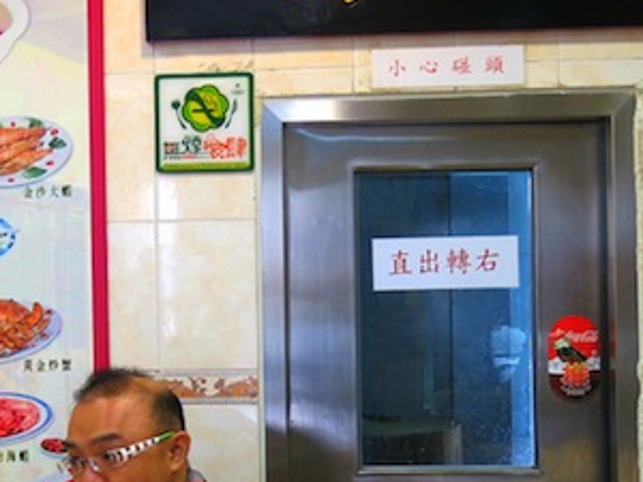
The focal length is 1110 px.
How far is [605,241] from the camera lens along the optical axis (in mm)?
2765

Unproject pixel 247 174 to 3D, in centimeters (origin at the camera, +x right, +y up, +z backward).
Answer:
(-18, 16, -270)

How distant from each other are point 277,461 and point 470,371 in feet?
1.72

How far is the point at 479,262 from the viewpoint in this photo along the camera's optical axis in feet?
9.11

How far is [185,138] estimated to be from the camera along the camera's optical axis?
106 inches

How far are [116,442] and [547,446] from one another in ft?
3.84

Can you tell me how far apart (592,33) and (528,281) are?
61 cm

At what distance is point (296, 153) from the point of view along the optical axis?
108 inches

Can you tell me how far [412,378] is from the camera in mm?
2771

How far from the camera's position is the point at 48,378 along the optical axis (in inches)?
104

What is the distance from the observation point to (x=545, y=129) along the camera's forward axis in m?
2.77

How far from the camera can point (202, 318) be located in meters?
2.68

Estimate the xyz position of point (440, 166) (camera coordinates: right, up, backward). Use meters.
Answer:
(0.29, 0.18, -2.76)

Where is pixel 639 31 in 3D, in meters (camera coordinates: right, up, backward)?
(0.75, 0.50, -2.73)

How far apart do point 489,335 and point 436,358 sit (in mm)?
143

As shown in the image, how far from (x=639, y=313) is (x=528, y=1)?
784mm

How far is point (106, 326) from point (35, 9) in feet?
2.60

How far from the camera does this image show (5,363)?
2.65 meters
